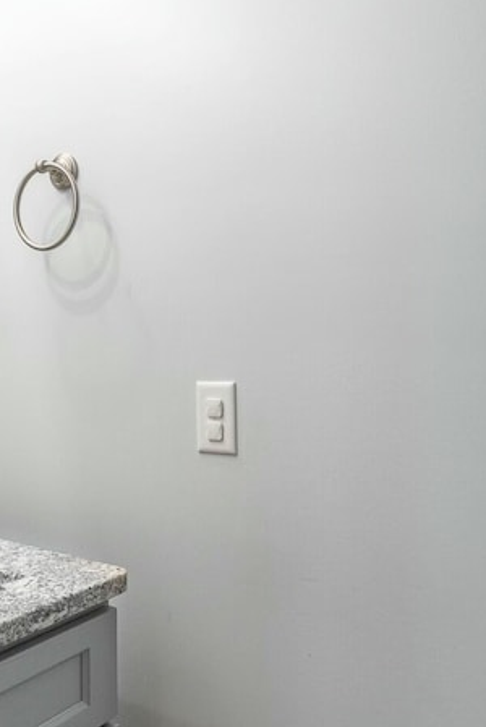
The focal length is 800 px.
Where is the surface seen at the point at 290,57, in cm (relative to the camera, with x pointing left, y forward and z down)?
(-7, 126, -48)

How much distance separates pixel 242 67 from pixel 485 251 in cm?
49

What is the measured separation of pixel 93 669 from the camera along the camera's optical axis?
1175 mm

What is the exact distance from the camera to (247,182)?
51.2 inches

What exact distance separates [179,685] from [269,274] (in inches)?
28.3

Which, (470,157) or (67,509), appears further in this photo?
(67,509)

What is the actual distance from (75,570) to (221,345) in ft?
1.40

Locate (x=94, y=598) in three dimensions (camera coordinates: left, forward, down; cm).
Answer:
(22, 116, 34)

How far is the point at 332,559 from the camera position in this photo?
4.09 ft

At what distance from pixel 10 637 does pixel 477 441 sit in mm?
673

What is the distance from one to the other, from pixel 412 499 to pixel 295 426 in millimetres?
203

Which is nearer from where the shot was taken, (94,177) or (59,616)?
(59,616)

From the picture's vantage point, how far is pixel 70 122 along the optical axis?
1477 mm

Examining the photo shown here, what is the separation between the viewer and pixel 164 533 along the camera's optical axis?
1.40 metres

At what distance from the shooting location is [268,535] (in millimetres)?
1298

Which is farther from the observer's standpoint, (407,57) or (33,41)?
(33,41)

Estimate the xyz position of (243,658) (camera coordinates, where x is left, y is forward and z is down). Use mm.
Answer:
(2, 1324, 479)

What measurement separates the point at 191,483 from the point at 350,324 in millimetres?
384

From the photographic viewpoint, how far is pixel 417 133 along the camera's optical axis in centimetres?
117

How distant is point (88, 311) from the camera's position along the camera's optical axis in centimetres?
147

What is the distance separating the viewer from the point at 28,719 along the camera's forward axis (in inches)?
41.8
